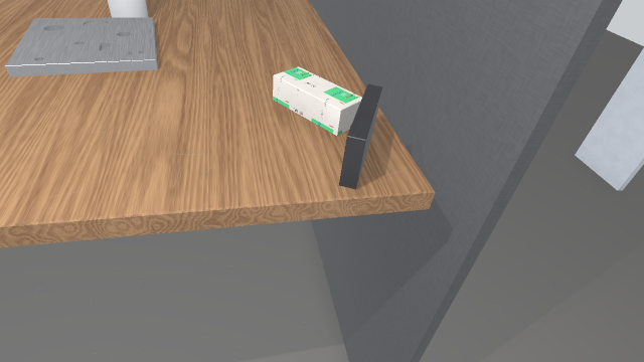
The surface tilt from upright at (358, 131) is 90°.
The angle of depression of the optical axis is 39°.
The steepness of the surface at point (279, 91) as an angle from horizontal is 90°.
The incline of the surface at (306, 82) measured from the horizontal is 0°.
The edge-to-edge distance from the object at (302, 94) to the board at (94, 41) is 19.7 cm.
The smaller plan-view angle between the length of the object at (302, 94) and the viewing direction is 52°.
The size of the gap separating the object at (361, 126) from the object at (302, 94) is 0.6 cm.
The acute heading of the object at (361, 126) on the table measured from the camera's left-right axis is 75°.
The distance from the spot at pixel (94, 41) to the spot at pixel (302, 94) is 37.3 cm.
